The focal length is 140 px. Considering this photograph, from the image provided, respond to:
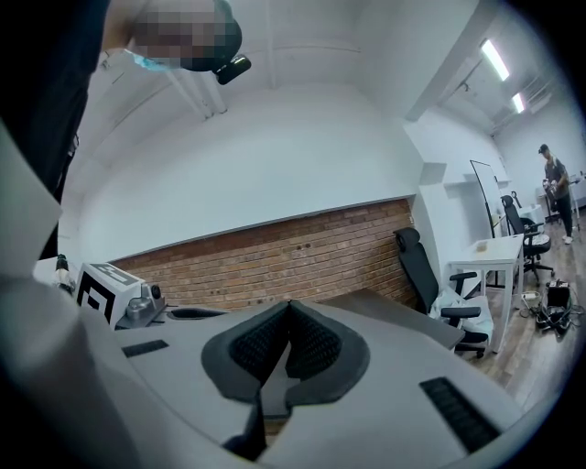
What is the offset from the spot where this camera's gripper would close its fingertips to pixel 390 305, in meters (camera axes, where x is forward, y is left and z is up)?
(0.540, -0.576, -0.372)

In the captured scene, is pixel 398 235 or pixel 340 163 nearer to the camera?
pixel 398 235

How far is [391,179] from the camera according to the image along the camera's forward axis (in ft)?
3.352

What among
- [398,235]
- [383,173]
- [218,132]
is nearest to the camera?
[398,235]

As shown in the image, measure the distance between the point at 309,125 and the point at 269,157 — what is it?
51.9cm

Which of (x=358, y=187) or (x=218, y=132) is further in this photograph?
(x=218, y=132)

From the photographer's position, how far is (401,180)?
3.352 ft

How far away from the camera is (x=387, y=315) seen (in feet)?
1.864

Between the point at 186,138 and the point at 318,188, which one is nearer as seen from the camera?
the point at 318,188

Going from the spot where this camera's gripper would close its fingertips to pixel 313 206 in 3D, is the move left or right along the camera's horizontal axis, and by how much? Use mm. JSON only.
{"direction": "right", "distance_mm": 165}

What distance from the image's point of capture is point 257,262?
3.521 feet

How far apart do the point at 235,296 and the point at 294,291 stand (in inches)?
19.01

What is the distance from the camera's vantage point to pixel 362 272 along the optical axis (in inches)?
41.21

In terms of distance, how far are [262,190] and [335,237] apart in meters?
0.684

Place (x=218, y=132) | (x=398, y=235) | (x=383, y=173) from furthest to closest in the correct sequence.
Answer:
1. (x=218, y=132)
2. (x=383, y=173)
3. (x=398, y=235)

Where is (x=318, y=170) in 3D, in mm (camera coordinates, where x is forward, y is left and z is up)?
(1032, -207, 483)

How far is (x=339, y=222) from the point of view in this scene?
111.4 centimetres

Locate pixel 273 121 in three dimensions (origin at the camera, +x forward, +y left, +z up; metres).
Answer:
(1.119, 0.179, 1.062)

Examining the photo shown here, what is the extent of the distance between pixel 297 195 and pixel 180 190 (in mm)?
1046

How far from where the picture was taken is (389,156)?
105.8cm

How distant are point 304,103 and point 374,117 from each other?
31.10 inches

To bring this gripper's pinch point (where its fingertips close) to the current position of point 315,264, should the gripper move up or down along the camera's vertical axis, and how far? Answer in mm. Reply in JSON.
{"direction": "down", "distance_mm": 201}

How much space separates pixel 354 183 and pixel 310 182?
357 millimetres

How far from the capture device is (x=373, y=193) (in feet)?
3.294

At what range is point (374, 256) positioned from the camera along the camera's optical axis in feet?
3.493

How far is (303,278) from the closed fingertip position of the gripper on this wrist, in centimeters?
99.7

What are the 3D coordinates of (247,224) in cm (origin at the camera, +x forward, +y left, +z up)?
(97.7, 32.1, 5.1)
